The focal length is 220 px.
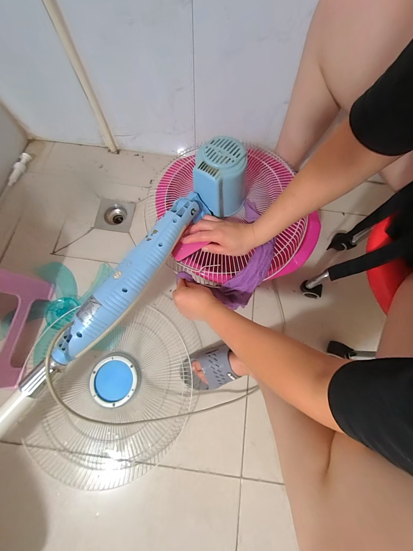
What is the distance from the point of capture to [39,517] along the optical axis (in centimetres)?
51.3

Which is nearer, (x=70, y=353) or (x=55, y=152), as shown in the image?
(x=70, y=353)

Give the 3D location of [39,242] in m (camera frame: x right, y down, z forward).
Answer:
(-0.555, -0.109, 0.716)

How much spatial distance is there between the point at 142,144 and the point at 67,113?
305mm

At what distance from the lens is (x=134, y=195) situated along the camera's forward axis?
0.791 meters

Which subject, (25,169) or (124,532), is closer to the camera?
(124,532)

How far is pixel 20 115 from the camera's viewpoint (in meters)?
0.795

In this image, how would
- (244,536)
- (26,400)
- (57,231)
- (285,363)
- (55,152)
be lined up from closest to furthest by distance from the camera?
(285,363) < (26,400) < (244,536) < (57,231) < (55,152)

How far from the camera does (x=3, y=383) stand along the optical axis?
539mm

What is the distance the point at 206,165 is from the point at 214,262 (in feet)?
0.635

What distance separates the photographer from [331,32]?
1.197ft

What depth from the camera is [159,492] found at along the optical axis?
549mm

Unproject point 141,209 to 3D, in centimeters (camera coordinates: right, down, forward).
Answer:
(-23.3, -23.8, 77.3)

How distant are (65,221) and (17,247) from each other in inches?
6.37

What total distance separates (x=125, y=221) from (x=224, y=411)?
2.196ft

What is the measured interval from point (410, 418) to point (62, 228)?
3.005ft

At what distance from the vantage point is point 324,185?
32.7cm

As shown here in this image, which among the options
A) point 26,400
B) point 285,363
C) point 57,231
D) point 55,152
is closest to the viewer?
point 285,363

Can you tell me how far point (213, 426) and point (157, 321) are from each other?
1.018 ft

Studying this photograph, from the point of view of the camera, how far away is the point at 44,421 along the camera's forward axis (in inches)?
21.47

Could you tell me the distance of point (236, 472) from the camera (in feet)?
1.742

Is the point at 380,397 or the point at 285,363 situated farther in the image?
the point at 285,363

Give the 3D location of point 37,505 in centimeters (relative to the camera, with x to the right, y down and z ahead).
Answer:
(-41.3, 56.1, 52.7)
